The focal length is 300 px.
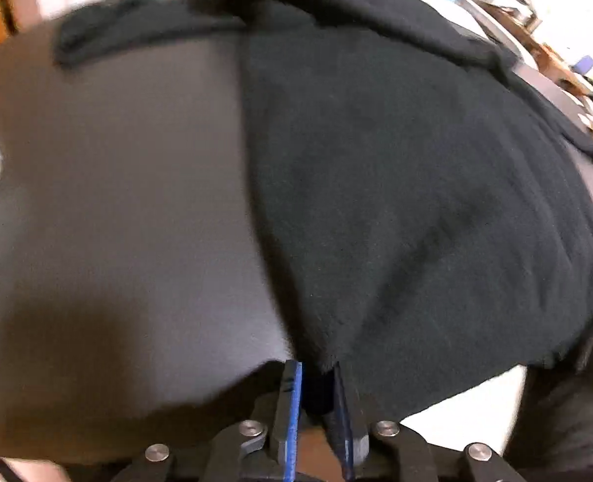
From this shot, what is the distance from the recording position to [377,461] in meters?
0.062

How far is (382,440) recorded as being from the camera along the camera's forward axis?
65 millimetres

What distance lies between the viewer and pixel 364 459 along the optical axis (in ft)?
0.204

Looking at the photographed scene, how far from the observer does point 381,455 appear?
63 millimetres

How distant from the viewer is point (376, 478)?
56 millimetres

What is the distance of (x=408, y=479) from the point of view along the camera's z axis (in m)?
0.050

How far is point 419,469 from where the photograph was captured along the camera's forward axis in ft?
0.173
